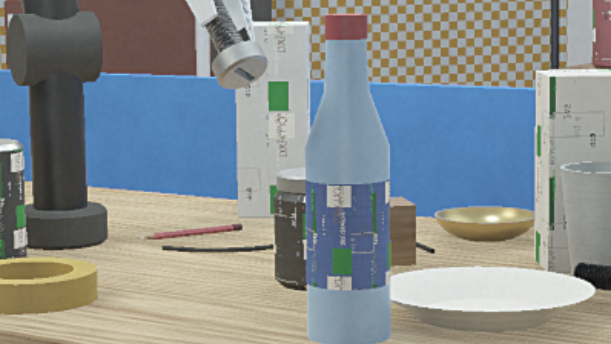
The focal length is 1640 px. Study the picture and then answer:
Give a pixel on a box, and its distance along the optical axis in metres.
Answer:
[597, 132], 1.390 metres

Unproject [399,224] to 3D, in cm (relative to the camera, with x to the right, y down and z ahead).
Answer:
(8.2, 4.6, 144.2)

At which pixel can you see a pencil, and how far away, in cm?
(194, 232), 160.6 cm

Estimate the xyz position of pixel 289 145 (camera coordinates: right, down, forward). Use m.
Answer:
(-0.017, -0.028, 1.699)

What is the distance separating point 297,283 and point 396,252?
13.8cm

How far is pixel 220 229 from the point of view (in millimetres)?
1621

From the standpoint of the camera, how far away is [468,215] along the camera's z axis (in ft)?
5.304

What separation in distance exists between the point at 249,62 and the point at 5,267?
33.6 cm

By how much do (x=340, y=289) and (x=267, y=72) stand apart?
571 mm

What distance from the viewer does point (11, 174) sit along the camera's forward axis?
4.767 ft

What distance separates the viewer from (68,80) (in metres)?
1.539

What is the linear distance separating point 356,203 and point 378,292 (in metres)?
0.067

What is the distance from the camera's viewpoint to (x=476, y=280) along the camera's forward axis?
1.309 meters

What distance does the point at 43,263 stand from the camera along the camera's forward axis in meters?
1.356

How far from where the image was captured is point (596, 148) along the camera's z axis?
139.2 cm

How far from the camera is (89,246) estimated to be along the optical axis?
61.17 inches
